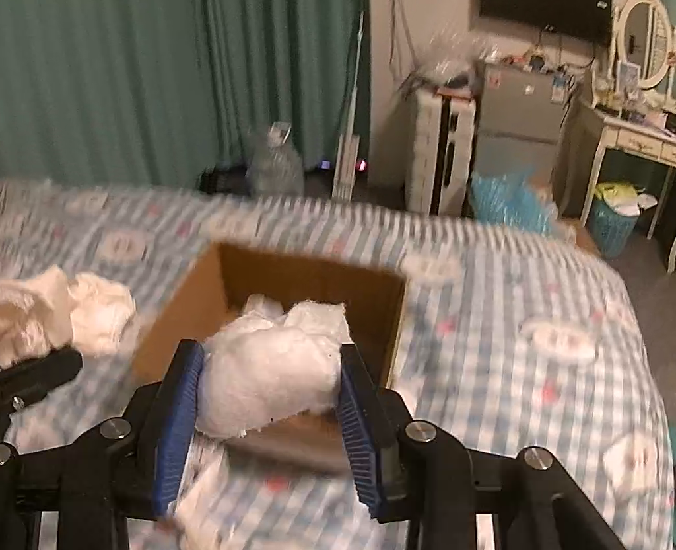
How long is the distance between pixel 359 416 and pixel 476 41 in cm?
208.7

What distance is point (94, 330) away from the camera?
155 mm

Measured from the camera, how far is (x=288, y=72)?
2.033 metres

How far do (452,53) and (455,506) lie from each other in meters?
1.932

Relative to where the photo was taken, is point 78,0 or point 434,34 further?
point 434,34

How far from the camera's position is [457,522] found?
2.22 inches

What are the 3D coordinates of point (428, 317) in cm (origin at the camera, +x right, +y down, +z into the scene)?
(11.2, 5.3, 49.4)

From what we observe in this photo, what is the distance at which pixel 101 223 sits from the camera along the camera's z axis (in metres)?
0.633

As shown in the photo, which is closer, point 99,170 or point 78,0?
point 78,0

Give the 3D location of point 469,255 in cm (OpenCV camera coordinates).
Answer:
(20.1, -2.7, 59.8)

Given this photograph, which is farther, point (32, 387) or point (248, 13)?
point (248, 13)

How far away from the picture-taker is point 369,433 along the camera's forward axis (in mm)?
82

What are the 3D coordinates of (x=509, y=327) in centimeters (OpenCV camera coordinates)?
(20.9, 6.4, 45.9)

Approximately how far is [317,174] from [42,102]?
5.272 ft

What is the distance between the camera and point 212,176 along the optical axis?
7.136 ft

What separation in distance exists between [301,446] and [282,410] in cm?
23.4

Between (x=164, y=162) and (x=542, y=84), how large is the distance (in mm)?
1771

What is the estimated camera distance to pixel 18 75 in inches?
33.87

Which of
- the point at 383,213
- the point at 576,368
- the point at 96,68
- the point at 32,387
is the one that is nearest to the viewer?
the point at 32,387

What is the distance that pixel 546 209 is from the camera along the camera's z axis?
1.440 m

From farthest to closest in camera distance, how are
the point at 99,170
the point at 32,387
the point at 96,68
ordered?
the point at 99,170 → the point at 96,68 → the point at 32,387

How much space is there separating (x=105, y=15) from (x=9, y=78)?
1.701 feet

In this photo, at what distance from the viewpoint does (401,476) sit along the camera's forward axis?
0.236ft
